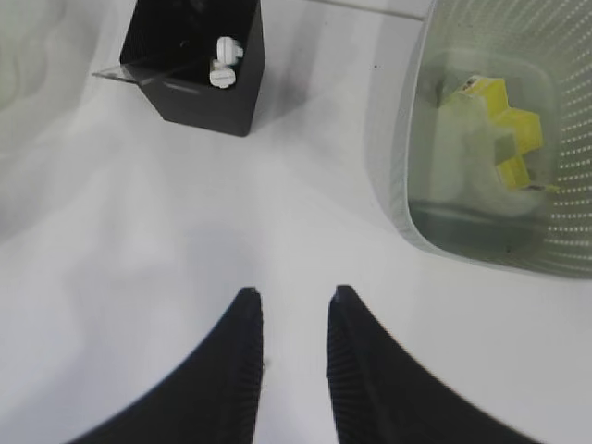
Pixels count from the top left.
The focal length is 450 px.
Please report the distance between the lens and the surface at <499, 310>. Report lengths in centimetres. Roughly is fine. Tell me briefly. Around 36 cm.
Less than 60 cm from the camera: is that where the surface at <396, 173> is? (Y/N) Y
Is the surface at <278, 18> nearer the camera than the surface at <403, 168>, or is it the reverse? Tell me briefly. The surface at <403, 168>, by the look of it.
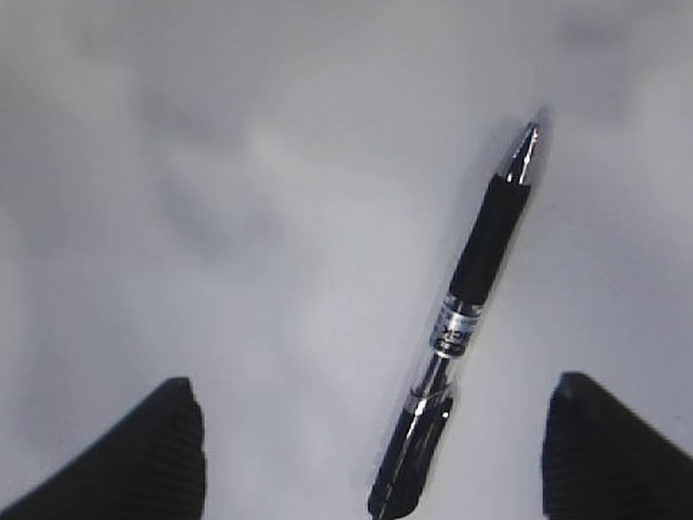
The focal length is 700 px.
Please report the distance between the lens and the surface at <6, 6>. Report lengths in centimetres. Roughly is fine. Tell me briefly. Around 24 cm.
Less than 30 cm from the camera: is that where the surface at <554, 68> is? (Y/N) Y
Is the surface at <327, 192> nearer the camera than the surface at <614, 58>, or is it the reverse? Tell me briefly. The surface at <614, 58>, by the look of it.
